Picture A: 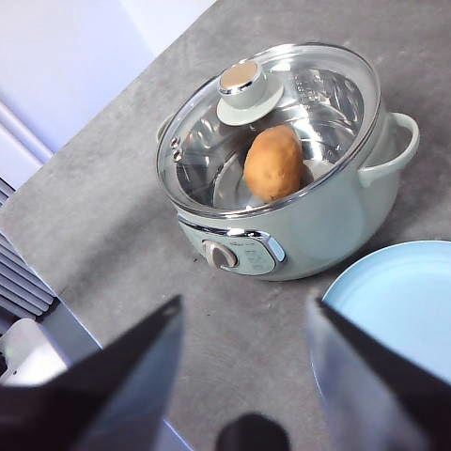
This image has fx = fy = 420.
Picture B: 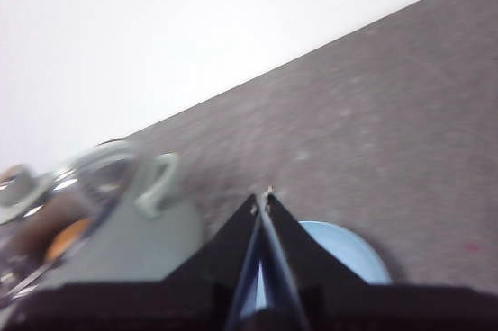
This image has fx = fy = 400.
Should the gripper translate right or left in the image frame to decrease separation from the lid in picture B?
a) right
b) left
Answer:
b
